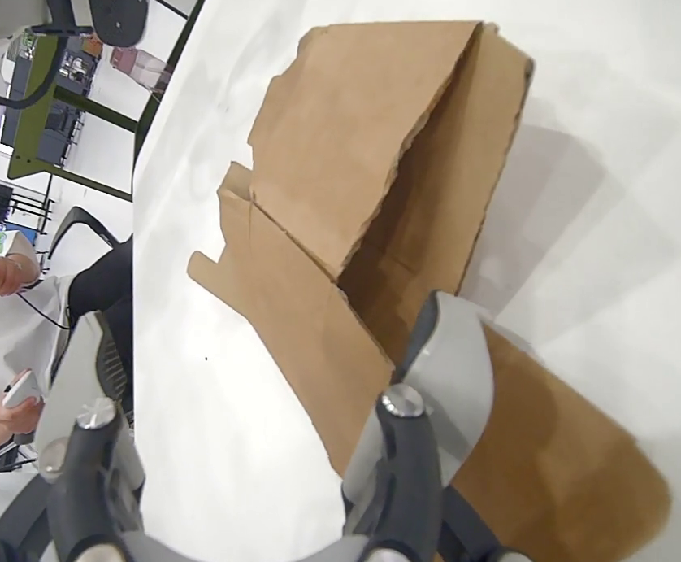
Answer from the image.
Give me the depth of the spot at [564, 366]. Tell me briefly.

Roughly 11.3 centimetres from the viewpoint.

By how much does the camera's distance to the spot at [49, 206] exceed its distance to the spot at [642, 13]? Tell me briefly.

Around 373.1 centimetres deeper.

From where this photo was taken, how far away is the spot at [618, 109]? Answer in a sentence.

The depth is 11.8 centimetres.

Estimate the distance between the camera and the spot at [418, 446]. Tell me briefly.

Around 8.0 centimetres.

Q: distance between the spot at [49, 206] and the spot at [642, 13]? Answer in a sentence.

I'd say 507.6 centimetres.

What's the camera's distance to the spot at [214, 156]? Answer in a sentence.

That's 32.1 centimetres.

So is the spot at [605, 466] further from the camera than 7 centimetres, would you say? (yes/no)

Yes

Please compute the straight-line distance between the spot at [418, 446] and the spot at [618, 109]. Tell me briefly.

Approximately 10.8 centimetres.

